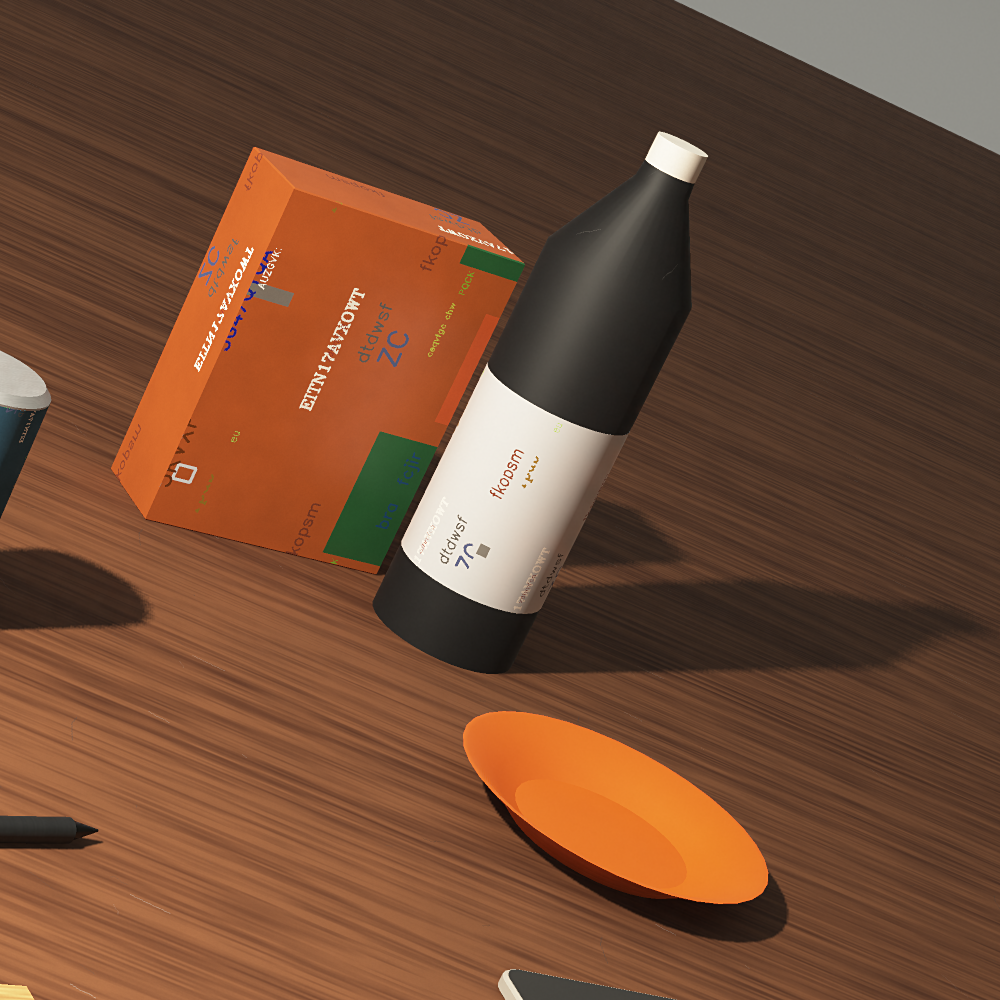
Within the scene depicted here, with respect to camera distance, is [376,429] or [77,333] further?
[77,333]

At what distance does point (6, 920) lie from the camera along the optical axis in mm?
1040

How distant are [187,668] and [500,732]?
170mm

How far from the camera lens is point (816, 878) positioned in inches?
57.44

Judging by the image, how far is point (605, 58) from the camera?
4223 mm

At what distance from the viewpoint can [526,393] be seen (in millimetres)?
1463

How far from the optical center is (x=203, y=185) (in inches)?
89.44

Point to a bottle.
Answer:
(547, 420)

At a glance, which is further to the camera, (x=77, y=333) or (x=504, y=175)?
(x=504, y=175)

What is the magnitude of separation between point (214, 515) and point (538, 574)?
0.185 metres

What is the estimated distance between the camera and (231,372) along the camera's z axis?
1.477 metres

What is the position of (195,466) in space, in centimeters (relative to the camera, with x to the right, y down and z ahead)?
(-16.9, -1.9, 149.5)

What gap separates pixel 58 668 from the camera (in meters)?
1.270

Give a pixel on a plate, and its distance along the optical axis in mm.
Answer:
(613, 811), 1405 mm

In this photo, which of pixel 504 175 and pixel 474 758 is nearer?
pixel 474 758

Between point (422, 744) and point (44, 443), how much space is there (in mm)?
310

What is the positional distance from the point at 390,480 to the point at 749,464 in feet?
2.407

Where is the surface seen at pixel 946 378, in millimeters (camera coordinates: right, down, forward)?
(497, -135, 3010)

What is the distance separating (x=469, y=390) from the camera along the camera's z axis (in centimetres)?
205.5
